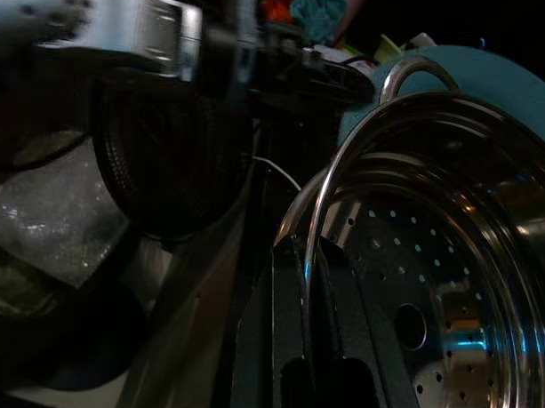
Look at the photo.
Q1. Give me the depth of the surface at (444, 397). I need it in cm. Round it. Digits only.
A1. 19

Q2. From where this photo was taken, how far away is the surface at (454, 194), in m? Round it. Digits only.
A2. 0.20

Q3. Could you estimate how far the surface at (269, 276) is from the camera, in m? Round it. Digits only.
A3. 0.08

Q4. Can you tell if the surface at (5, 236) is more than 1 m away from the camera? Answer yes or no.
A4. no

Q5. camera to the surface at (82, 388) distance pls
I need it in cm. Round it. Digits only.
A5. 84

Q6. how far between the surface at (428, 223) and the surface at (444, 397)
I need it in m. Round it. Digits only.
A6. 0.09

